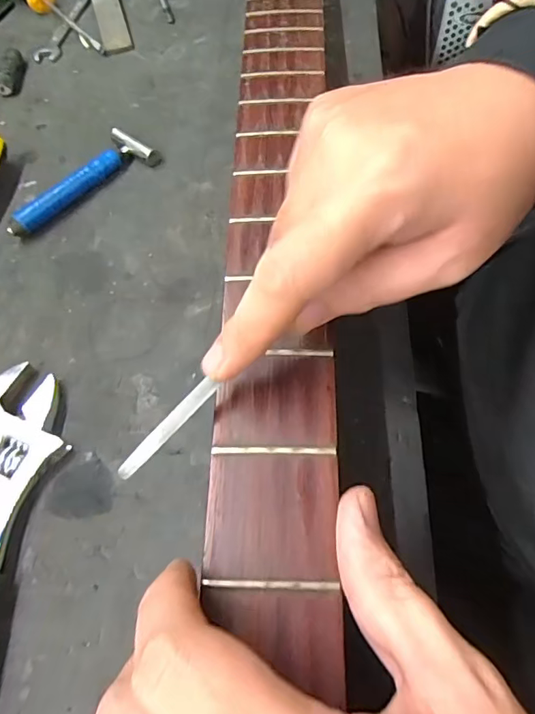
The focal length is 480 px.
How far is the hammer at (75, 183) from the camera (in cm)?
32.9
